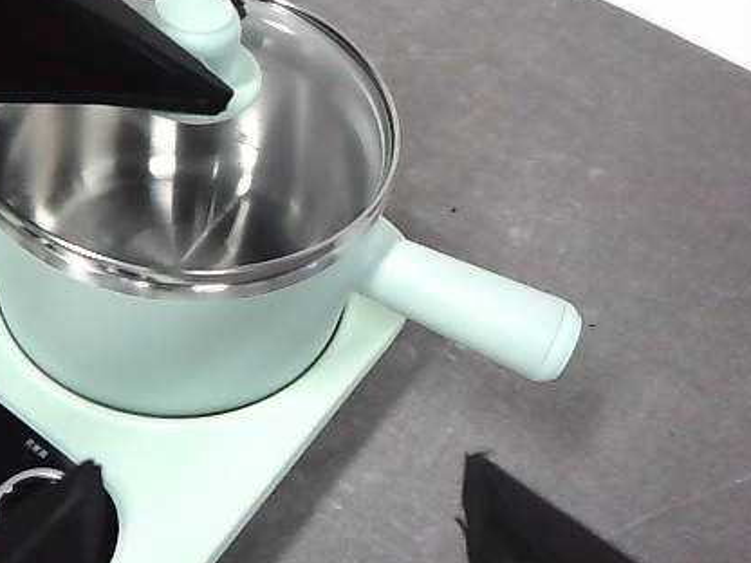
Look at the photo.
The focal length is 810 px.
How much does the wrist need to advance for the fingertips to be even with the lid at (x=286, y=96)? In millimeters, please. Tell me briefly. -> Roughly 225mm.
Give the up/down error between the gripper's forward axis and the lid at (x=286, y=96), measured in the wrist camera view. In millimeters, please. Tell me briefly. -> Around 27mm up, I think.
